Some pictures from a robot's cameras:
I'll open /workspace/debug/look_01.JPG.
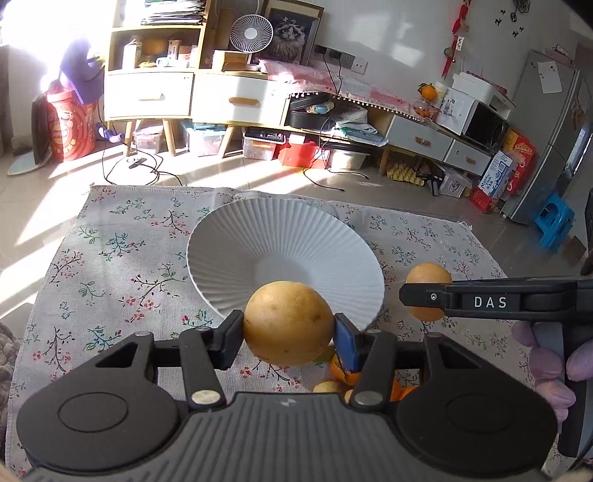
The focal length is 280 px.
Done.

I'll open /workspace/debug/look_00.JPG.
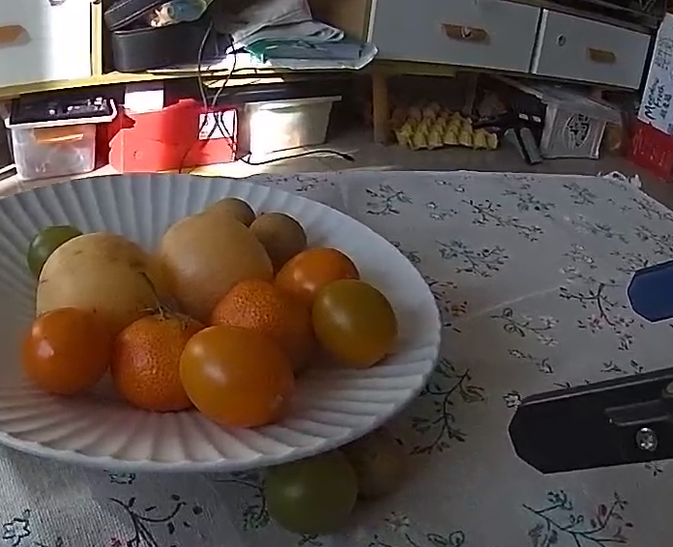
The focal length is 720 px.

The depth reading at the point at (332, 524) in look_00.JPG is 17.0 cm.
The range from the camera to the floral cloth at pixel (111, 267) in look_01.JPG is 20.2 cm.
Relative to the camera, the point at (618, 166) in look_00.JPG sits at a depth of 146.8 cm.
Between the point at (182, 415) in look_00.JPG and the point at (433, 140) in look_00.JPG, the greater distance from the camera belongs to the point at (433, 140) in look_00.JPG.
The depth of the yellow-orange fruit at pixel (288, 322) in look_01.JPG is 10.8 cm.
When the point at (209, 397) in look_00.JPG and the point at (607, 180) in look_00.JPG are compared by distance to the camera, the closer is the point at (209, 397) in look_00.JPG.
